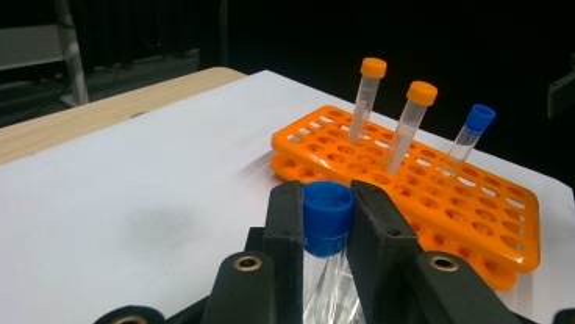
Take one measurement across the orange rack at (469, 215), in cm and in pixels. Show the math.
Actual size ~ 24.0 cm
Opposite edges: (291, 124), (539, 254)
Apparent size = sqrt((539 - 291)**2 + (254 - 124)**2) = 280 px
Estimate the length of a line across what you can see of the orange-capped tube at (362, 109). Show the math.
Actual size ~ 8.1 cm
Opposite edges: (354, 143), (375, 58)
Apparent size = sqrt((375 - 354)**2 + (143 - 58)**2) = 88 px
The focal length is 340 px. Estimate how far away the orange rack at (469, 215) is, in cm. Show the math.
Distance from the camera = focal length * actual size / apparent size = 340 * 24.0 / 280 = 29.1 cm
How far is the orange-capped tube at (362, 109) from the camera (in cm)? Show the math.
Distance from the camera = focal length * actual size / apparent size = 340 * 8.1 / 88 = 31.3 cm
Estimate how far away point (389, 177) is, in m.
0.302
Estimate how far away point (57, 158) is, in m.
0.314
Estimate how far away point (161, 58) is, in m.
2.353
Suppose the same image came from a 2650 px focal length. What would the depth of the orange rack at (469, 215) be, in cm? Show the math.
Distance from the camera = focal length * actual size / apparent size = 2650 * 24.0 / 280 = 227.1 cm
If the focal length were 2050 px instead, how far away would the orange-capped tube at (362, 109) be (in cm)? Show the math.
Distance from the camera = focal length * actual size / apparent size = 2050 * 8.1 / 88 = 188.7 cm
